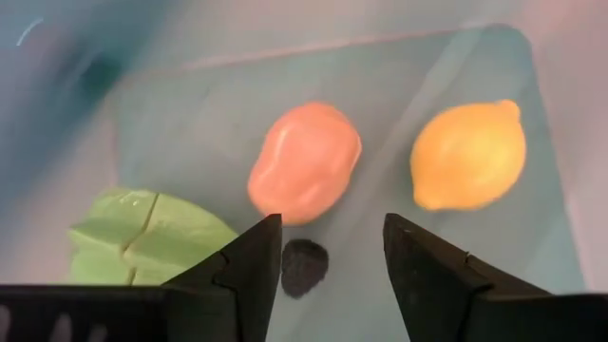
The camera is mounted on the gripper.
Query: Say how far the spot at pixel (404, 108) is from the yellow lemon seen at (467, 154). Report lengths in centimetres. No need to be exact. Digits only.
Result: 5
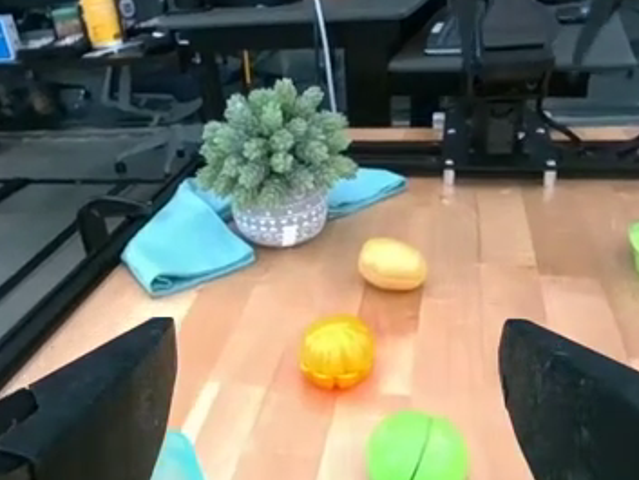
Query: Say how far the green ball seen at (419, 459) is from the orange fruit seen at (335, 352). Report lengths in centimetres. No need to be exact. Digits only.
Result: 10
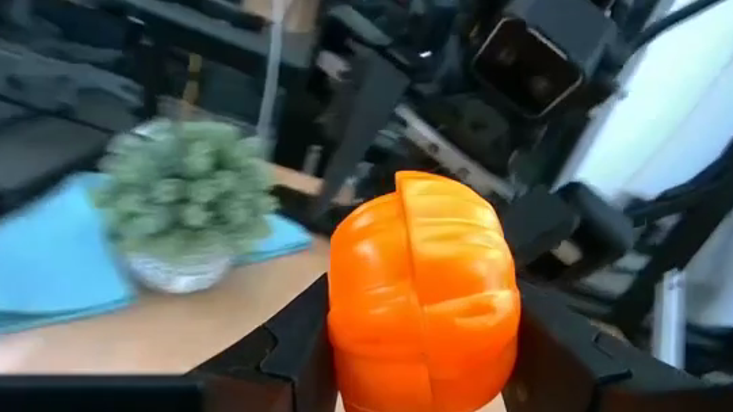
Query: Say how far the spot at pixel (649, 153) is from the spot at pixel (705, 117). Report lengths in centimetres. No need to be exact. Digits only.
Result: 32
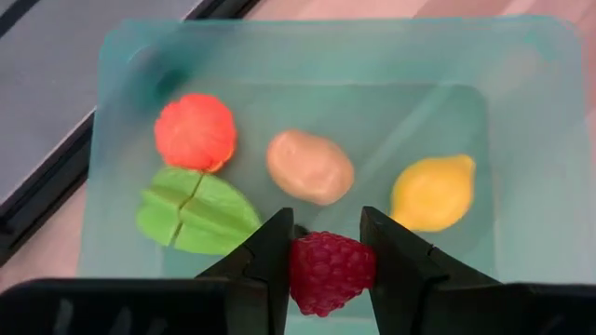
Query: Say how far the spot at pixel (37, 221) is from the red raspberry seen at (331, 273). Report lengths in centimetres. No need to be exact. Digits only.
Result: 24
